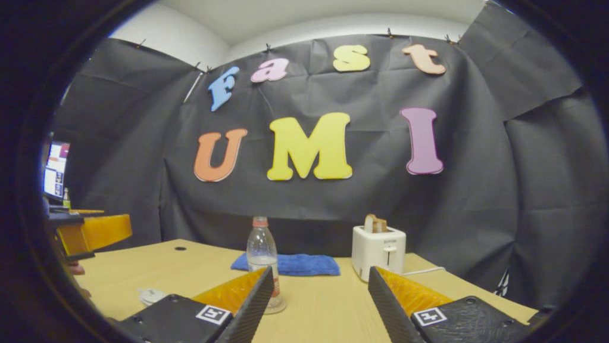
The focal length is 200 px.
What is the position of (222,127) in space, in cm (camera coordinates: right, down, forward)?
(-41.6, -25.3, 88.6)

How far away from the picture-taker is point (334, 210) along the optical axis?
62.0 cm

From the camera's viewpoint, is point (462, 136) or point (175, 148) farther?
point (175, 148)

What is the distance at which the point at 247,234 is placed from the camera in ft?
2.264

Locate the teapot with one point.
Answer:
(150, 294)

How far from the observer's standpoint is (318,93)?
0.771m

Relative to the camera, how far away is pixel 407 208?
22.12 inches

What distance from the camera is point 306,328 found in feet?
0.741

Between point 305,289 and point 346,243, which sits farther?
point 346,243

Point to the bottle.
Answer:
[262,253]

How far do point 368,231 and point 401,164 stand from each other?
10.78 inches

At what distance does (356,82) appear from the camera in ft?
2.405

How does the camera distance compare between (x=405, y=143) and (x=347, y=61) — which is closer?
(x=405, y=143)

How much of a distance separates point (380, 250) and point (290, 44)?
4.275 feet

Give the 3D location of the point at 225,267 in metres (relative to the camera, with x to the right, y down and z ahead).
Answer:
(-0.262, 0.338, 0.503)

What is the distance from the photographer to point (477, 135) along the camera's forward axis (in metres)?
0.486

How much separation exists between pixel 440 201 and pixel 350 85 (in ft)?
2.102

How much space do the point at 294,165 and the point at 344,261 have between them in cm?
42.9

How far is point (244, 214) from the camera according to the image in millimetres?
700
